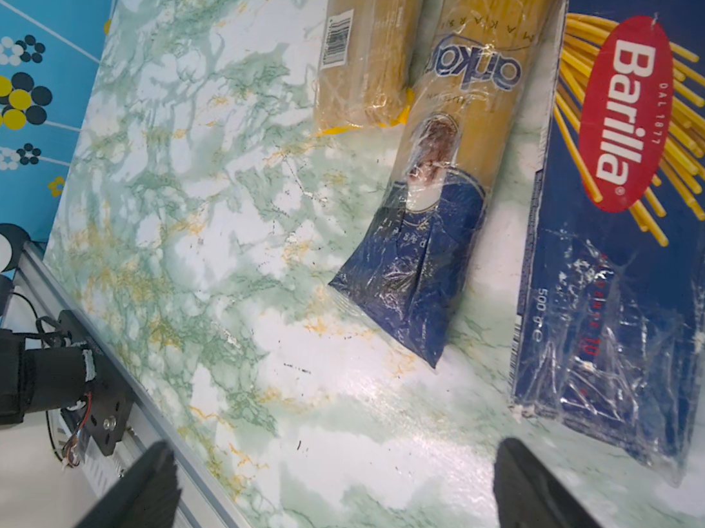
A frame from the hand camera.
Operator: If a point cloud filter discards everything nearer than a cutoff distance, which of the dark blue Barilla spaghetti pack near 627,206 or the barcode near 339,24 could survive while the other is cut?
Robot: The barcode.
Operator: A cursor meant for the barcode near 339,24 was placed on the dark blue Barilla spaghetti pack near 627,206 by mistake. Which direction, as seen in this photo, corrects it: left or right?
Robot: Left.
Operator: Gripper's leading side when heading for the dark blue Barilla spaghetti pack near 627,206, camera view: right or left?
Robot: Right.
Operator: Scrolling through this picture from its lower end, which of the barcode near 339,24 or the dark blue Barilla spaghetti pack near 627,206 do you come across first?
Robot: The dark blue Barilla spaghetti pack.
Operator: If I tell someone to run a cable straight from the camera to one object, which needs less cable, the barcode near 339,24 or the dark blue Barilla spaghetti pack near 627,206?
Robot: The dark blue Barilla spaghetti pack.
